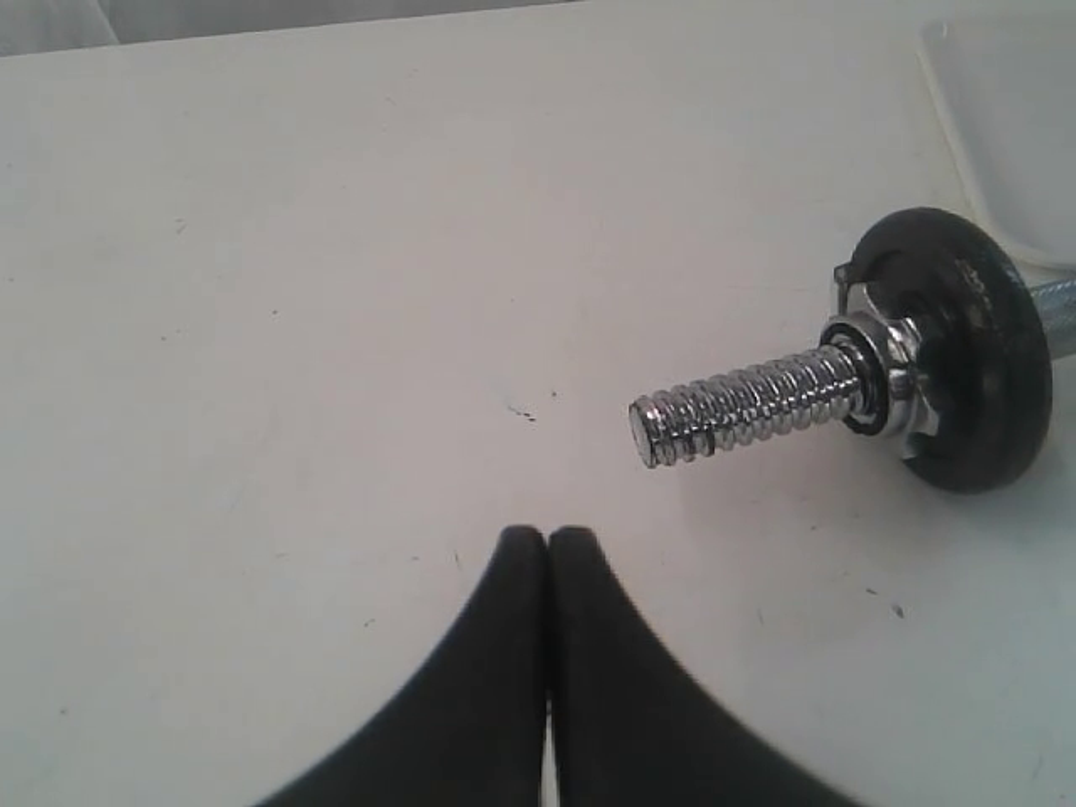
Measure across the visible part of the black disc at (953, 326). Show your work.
Real size: about 8.6 cm
Edges: (917, 209), (1002, 484)
Size in the image = sqrt((1002 - 917)^2 + (484 - 209)^2) = 288 px
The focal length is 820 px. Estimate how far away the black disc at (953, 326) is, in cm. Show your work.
Distance = focal length * real size / size in the image = 820 * 8.6 / 288 = 24.5 cm
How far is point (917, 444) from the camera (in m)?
0.26
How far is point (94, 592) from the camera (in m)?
0.28
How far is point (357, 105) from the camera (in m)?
0.56
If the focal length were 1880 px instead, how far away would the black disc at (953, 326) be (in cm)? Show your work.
Distance = focal length * real size / size in the image = 1880 * 8.6 / 288 = 56.1 cm
